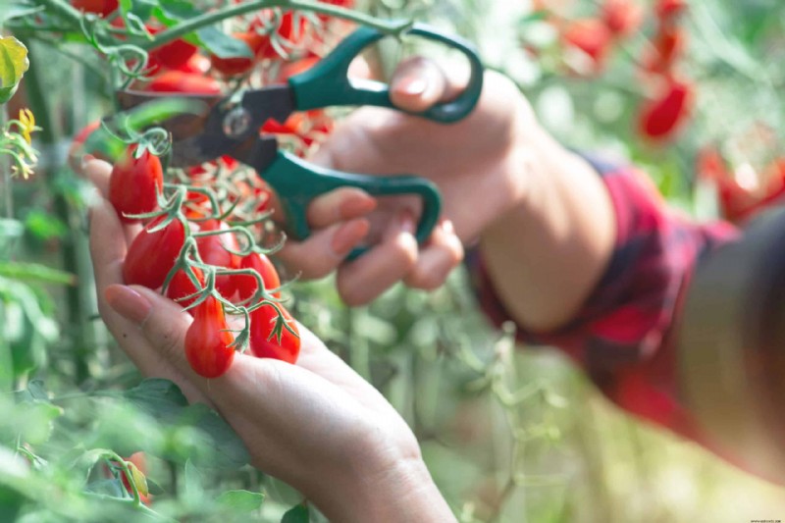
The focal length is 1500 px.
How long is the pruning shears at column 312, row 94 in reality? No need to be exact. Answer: 20 cm.
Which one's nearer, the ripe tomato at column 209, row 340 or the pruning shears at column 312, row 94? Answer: The ripe tomato.
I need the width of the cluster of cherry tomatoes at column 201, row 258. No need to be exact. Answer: 8 cm.
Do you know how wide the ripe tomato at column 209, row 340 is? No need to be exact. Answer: 2 cm.
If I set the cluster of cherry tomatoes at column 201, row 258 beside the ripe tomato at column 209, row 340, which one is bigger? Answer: The cluster of cherry tomatoes.
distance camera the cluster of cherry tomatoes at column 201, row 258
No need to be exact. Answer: 74 cm.
